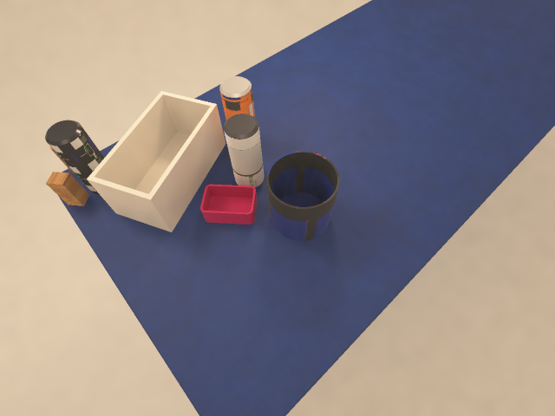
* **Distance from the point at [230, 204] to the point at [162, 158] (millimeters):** 173
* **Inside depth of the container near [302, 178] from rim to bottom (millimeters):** 101
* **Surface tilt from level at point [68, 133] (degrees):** 1
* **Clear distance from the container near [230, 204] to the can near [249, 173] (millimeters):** 14
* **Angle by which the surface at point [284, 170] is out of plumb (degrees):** 1
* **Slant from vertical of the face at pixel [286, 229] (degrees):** 3
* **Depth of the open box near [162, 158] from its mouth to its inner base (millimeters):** 90
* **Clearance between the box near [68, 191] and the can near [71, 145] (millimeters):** 6
